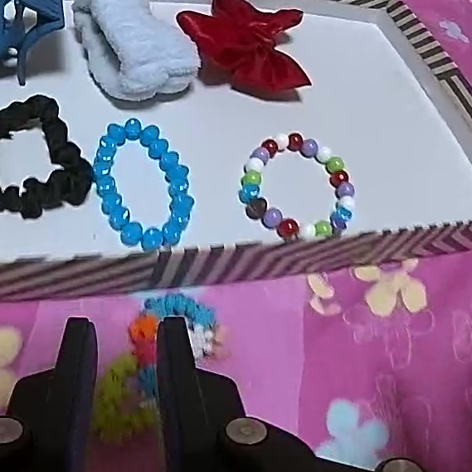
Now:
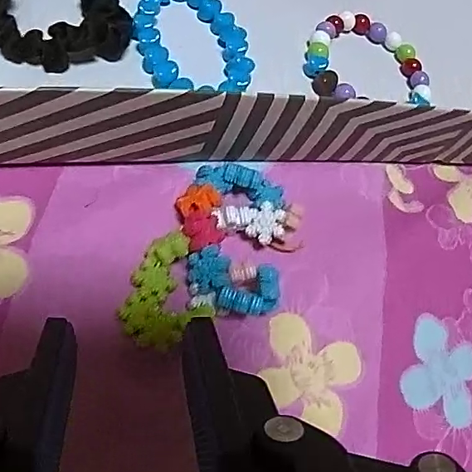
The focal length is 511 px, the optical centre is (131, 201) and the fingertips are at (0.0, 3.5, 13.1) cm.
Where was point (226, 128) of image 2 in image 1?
[165, 269]
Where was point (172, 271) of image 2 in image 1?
[126, 382]
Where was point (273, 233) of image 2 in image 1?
[204, 349]
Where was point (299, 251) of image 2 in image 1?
[226, 360]
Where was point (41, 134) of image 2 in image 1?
[21, 284]
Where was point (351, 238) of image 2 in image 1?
[272, 345]
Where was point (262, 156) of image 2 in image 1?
[199, 282]
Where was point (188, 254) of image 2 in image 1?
[137, 369]
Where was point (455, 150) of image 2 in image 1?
[373, 255]
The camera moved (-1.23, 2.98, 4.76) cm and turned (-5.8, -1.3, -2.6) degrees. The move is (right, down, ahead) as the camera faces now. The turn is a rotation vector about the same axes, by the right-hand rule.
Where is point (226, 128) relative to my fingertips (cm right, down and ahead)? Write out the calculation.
Same point in image 1: (165, 269)
Lens distortion: small
With the camera's turn undone = (165, 269) rotated by (5.8, 1.3, 2.6) degrees = (174, 219)
Shift in y = 219 - 128 = 91 px
Pixels from centre = 219 - 201 = 18 px
Depth = (focal length * move down - pixels from centre * move ahead) / shift = (511 * 2.98 - 18 * 4.76) / 91 = (1522.78 - 85.68) / 91 = 1437.1 / 91 = 15.8 cm
Right of the camera = (x - centre x) * depth / focal length = (226 - 131) * 15.8 / 511 = 2.9 cm
Down from the camera = (y - centre y) * depth / focal length = (128 - 201) * 15.8 / 511 = -2.3 cm
Offset = (right, down, depth) - fingertips = (2.9, -2.3, 15.8) - (0.0, 3.5, 13.1) = (2.9, -5.8, 2.7) cm
Between the fingers? no
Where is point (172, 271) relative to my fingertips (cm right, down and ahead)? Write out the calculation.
Same point in image 1: (126, 382)
Lens distortion: too large to triangulate
Estimated depth ≈ 14.9 cm
Right of the camera = (x - centre x) * depth / focal length = (172 - 131) * 14.9 / 511 = 1.2 cm
Down from the camera = (y - centre y) * depth / focal length = (271 - 201) * 14.9 / 511 = 2.0 cm
Offset = (right, down, depth) - fingertips = (1.2, 2.0, 14.9) - (0.0, 3.5, 13.1) = (1.2, -1.5, 1.8) cm
Between the fingers? no
